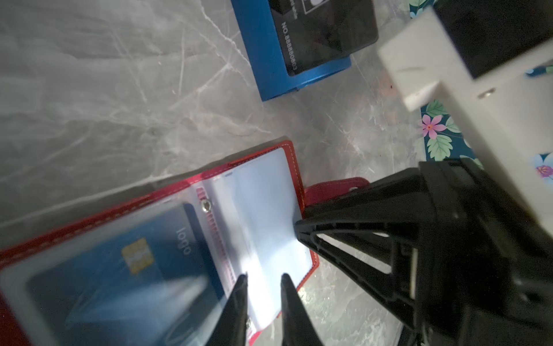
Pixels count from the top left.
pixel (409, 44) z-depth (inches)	3.0
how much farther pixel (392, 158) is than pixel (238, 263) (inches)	7.7
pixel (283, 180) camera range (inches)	5.5
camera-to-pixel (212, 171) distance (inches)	4.3
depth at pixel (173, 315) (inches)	3.6
